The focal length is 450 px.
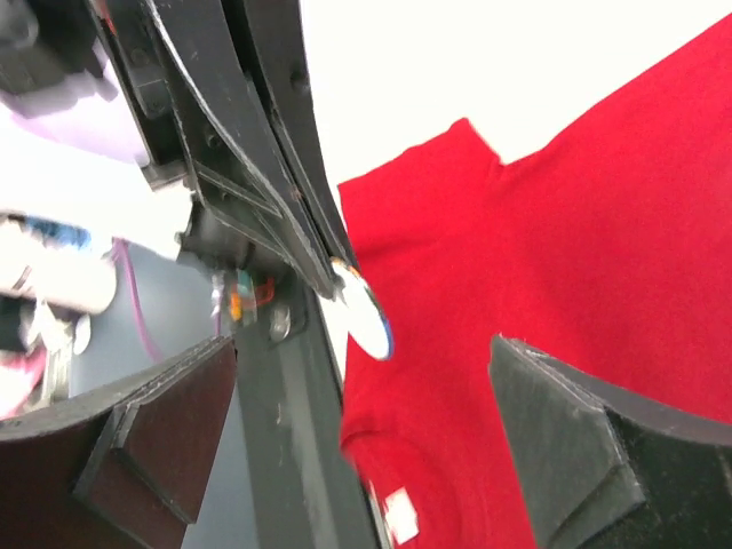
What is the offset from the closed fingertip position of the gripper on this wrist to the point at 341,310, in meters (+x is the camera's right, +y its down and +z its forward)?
(-0.006, -0.003, 0.038)

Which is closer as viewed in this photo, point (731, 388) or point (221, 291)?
point (731, 388)

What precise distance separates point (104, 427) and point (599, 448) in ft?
0.28

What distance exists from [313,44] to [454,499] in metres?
0.60

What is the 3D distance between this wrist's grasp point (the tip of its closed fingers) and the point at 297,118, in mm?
82

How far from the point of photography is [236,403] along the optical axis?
53.6cm

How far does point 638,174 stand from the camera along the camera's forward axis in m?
0.39

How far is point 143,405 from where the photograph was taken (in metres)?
0.09

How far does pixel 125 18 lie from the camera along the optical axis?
0.15 meters

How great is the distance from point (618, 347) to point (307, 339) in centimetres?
31.0

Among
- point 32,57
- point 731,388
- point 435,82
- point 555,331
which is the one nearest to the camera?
point 32,57

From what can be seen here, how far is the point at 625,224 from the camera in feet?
1.25

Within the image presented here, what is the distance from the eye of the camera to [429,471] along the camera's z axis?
15.19 inches

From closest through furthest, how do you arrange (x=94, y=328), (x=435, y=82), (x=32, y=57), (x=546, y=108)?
1. (x=32, y=57)
2. (x=546, y=108)
3. (x=435, y=82)
4. (x=94, y=328)

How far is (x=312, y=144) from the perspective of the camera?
6.79 inches

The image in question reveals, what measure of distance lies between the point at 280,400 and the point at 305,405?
3.6 centimetres

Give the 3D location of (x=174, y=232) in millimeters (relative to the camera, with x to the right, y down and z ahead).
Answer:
(-193, -41, 457)

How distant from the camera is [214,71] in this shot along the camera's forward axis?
0.15 metres

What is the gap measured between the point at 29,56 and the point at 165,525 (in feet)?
0.79

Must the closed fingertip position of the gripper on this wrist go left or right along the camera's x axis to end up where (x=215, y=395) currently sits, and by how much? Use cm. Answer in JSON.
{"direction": "left", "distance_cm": 3.9}

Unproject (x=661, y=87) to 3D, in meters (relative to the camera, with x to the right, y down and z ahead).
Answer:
(0.273, -0.170, 0.408)

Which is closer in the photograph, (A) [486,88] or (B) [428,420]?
(B) [428,420]

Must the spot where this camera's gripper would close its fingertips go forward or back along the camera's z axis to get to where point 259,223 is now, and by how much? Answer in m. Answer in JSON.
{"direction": "forward", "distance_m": 0.052}

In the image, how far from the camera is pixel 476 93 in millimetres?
520

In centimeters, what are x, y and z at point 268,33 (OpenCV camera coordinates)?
(-3.4, -8.4, 15.7)

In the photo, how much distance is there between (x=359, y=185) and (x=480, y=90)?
179 mm

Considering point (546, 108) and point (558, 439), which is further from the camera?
point (546, 108)
